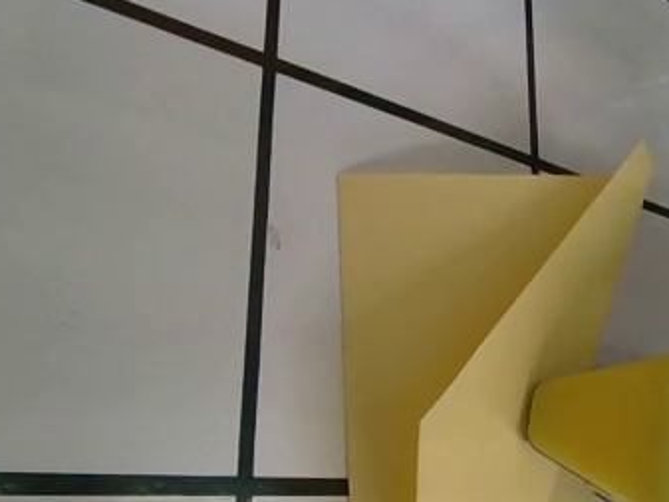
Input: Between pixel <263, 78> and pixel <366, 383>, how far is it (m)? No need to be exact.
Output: 0.08 m
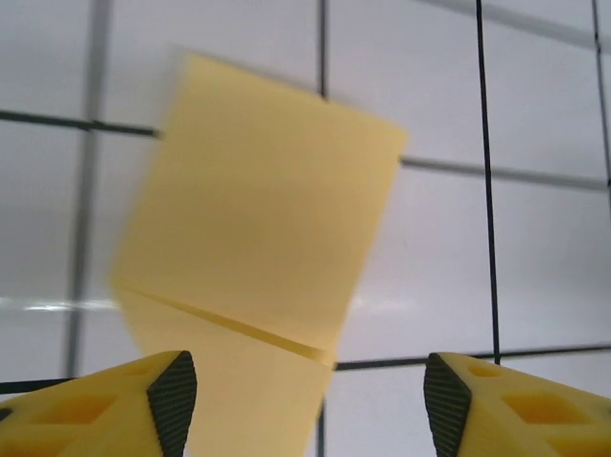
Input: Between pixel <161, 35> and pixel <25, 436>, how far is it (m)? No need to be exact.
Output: 0.16 m
